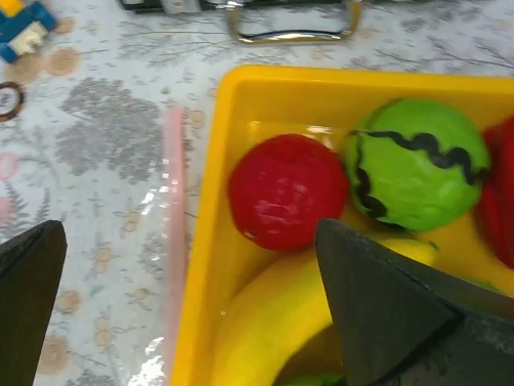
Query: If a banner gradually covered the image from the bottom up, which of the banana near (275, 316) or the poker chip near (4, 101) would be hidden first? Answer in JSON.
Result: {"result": "the banana"}
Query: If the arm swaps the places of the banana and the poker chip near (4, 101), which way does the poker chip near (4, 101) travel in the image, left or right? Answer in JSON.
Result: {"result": "right"}
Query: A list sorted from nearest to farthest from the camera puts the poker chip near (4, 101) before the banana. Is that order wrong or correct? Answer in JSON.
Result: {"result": "wrong"}
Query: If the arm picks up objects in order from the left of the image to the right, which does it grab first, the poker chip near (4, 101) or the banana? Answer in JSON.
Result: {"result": "the poker chip"}
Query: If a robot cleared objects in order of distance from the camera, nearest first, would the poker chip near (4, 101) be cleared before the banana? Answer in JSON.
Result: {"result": "no"}
